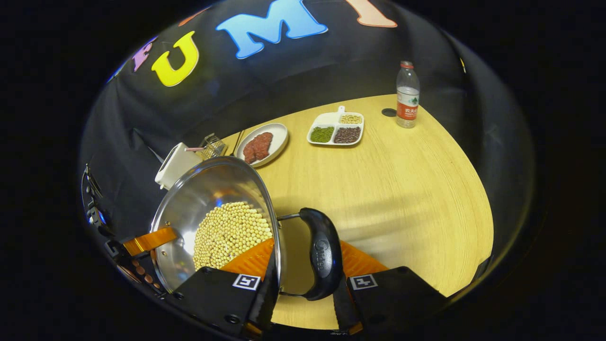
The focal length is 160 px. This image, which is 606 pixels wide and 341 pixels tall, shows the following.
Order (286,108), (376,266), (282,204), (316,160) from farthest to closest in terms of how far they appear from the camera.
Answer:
(286,108), (316,160), (282,204), (376,266)

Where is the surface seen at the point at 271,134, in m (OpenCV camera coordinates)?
(-0.122, -0.167, 0.540)

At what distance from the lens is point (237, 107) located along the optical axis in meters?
0.59

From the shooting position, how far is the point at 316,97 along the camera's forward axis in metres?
0.56

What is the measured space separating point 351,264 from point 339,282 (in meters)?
0.02

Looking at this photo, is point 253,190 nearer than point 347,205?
Yes

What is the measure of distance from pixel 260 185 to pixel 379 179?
261 millimetres

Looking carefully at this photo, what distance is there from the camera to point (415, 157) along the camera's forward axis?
0.29m

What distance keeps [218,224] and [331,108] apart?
23.03 inches

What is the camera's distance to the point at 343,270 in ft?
0.24

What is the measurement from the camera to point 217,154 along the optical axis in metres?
0.57

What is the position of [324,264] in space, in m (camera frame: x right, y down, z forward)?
(0.012, 0.062, 0.076)

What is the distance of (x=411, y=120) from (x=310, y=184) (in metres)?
0.35

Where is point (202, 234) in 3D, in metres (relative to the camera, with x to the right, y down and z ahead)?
(-0.176, 0.118, 0.201)

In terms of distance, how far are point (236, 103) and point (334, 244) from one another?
0.71 metres

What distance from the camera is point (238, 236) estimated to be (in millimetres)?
183

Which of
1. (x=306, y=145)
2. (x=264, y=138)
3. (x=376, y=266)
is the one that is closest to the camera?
(x=376, y=266)

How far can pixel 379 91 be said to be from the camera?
502 mm

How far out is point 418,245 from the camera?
0.18 metres

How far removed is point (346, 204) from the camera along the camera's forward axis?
29.5cm

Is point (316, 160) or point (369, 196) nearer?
point (369, 196)

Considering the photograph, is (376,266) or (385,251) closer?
(376,266)

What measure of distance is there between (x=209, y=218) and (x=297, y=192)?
0.683 ft
